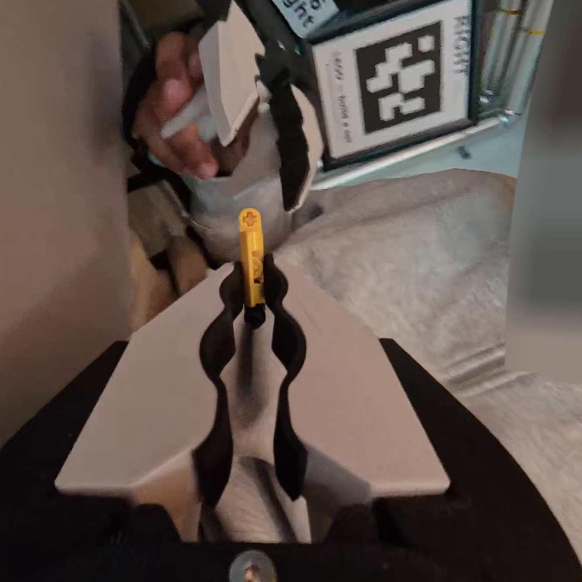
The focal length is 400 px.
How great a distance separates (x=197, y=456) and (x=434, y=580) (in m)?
0.04

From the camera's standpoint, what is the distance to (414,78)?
0.76 meters

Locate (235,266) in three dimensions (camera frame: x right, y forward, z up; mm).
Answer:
(-18, 127, 7)

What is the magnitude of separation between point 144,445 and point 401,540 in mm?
44

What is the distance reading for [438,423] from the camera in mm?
77

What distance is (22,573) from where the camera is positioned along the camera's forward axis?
5.0 cm

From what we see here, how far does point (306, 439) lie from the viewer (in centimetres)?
7.1

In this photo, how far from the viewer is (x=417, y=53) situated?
28.94 inches

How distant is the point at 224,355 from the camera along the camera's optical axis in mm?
101

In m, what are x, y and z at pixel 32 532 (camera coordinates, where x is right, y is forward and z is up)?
(-0.038, 0.054, -0.035)

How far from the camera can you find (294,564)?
50mm

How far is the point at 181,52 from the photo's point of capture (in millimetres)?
210

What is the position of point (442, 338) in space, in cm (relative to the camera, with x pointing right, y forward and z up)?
(10.8, 30.0, -3.6)

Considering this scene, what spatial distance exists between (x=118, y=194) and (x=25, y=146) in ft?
0.25

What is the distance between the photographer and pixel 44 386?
0.386ft
